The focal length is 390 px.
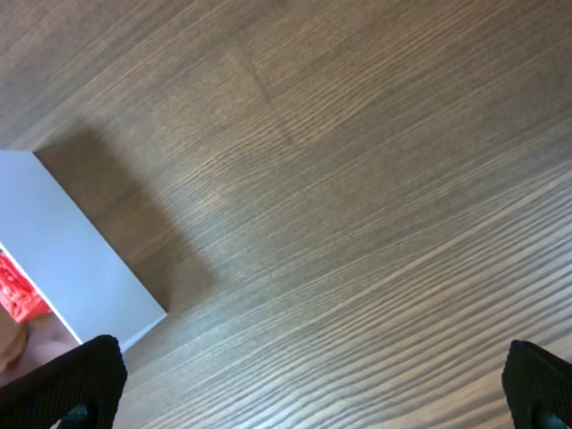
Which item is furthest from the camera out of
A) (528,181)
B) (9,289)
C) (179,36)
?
(179,36)

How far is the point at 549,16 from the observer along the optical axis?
262 millimetres

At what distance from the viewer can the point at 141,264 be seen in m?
0.353

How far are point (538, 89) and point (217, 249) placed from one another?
0.275 metres

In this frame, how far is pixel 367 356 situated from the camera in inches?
12.45

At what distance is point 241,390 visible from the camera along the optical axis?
0.344 m

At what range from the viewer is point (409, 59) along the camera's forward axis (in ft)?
0.940

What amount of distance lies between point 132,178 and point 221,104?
0.101 metres

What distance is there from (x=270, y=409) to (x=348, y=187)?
0.202 m

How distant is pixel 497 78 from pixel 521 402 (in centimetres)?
25.8

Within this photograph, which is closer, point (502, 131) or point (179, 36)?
point (502, 131)

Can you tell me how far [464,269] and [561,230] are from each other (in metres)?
0.075

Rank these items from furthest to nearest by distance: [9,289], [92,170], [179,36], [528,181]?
[92,170], [179,36], [9,289], [528,181]

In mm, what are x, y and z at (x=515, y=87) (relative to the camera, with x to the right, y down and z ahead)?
(166, -92, 272)

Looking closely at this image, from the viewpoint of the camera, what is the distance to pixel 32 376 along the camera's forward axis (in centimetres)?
7.3

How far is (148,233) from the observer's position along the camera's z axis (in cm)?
34.8

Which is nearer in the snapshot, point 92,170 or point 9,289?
point 9,289

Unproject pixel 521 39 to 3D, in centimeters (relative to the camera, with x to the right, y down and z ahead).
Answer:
(16.9, -12.6, 26.8)

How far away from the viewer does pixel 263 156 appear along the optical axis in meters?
0.319

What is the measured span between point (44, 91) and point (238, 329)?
26.8 centimetres

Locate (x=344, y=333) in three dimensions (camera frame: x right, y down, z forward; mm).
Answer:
(48, 97, 319)

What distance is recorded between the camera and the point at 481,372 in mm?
297
